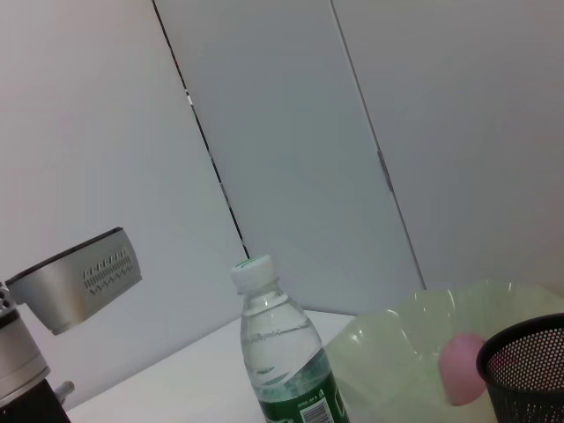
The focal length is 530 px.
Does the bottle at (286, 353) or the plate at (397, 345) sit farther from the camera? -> The plate.
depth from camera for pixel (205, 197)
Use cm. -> About 91.1 cm.
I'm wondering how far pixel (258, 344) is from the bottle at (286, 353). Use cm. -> About 2.2 cm.
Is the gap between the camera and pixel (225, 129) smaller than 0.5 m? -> No.
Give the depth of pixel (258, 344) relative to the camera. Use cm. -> About 38.7 cm.
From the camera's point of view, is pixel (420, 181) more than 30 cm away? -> Yes.
